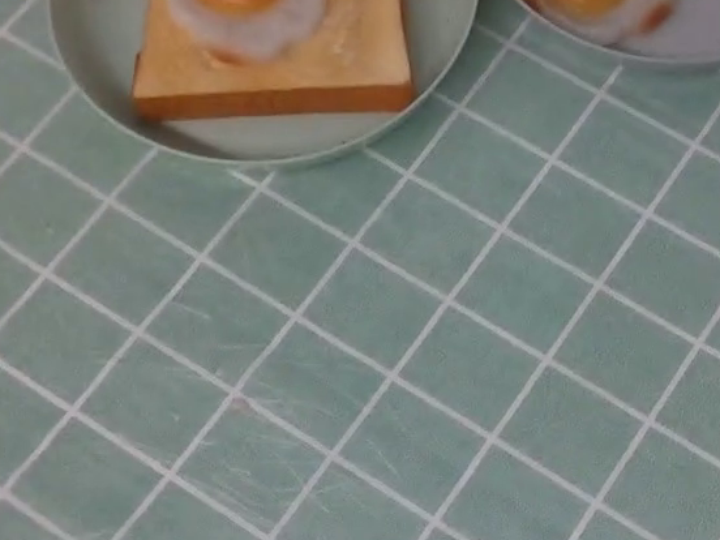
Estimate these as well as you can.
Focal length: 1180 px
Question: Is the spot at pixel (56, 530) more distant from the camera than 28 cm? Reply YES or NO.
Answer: YES

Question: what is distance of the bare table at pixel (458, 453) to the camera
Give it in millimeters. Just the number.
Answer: 461

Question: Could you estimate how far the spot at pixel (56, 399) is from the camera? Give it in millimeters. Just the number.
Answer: 492

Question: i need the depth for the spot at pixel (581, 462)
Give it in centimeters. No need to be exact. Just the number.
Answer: 45

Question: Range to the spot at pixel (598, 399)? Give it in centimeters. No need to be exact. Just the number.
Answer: 46

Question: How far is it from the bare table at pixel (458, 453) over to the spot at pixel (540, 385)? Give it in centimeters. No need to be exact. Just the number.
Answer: 4

